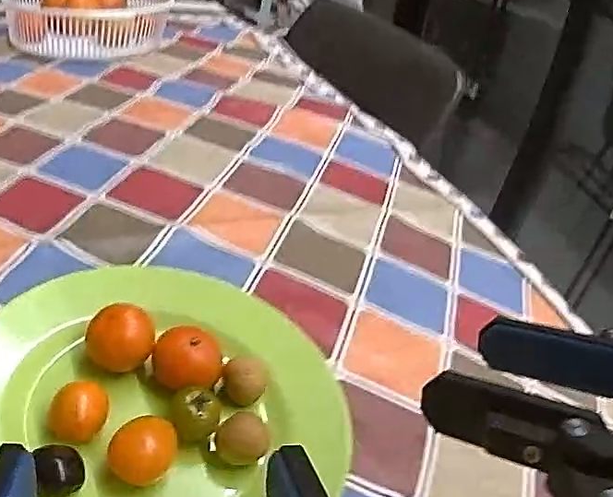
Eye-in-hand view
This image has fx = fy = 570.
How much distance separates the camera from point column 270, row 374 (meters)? About 0.331m
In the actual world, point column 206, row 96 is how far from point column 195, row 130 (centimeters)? About 10.4cm
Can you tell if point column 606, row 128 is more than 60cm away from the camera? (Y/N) Y
